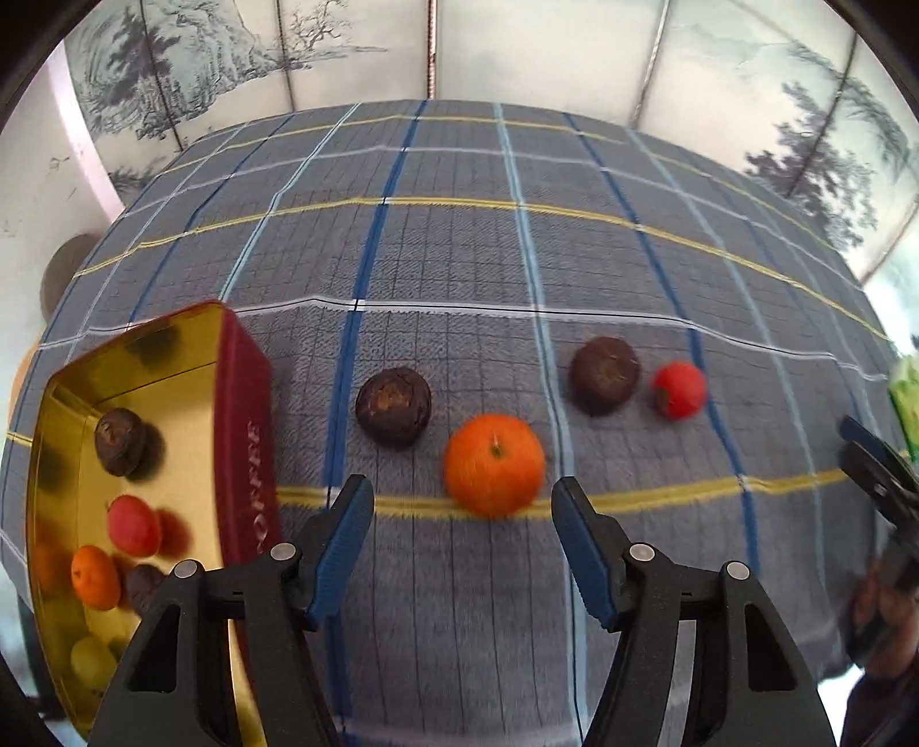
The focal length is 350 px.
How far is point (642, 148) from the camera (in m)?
0.356
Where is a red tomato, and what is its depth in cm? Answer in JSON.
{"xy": [681, 392], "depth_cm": 15.0}
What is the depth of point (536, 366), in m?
0.179
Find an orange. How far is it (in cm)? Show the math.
Location: (493, 460)
Edge pixels: (494, 414), (494, 517)
Span in pixels = 517 - 414 = 103 px
Real span ~ 4.0 cm
Distance = focal length * real span / span in pixels = 350 * 4.0 / 103 = 13.6 cm
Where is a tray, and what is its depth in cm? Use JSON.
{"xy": [189, 369], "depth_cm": 16.3}
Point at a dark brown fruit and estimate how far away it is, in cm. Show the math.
Location: (394, 400)
Edge pixels: (372, 438), (416, 372)
Span in pixels = sqrt((416 - 372)**2 + (438 - 372)**2) = 79 px
Real span ~ 3.4 cm
Distance = focal length * real span / span in pixels = 350 * 3.4 / 79 = 15.1 cm
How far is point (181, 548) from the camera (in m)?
0.121
